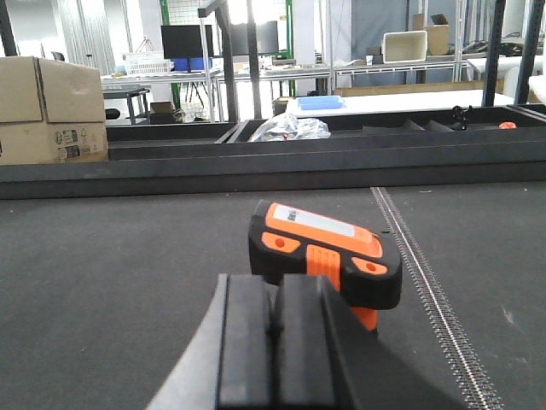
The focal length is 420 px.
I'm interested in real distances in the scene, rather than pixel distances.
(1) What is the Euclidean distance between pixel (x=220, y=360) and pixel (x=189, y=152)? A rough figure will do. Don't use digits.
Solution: one hundred eight centimetres
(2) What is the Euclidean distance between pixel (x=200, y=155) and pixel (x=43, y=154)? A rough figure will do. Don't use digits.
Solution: thirty-six centimetres
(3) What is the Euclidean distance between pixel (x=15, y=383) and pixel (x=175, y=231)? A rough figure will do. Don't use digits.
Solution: thirty-four centimetres
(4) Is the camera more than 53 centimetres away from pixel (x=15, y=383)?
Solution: no
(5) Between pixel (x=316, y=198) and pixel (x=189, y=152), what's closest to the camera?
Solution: pixel (x=316, y=198)
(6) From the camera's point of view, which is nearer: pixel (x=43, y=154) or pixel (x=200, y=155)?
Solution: pixel (x=43, y=154)
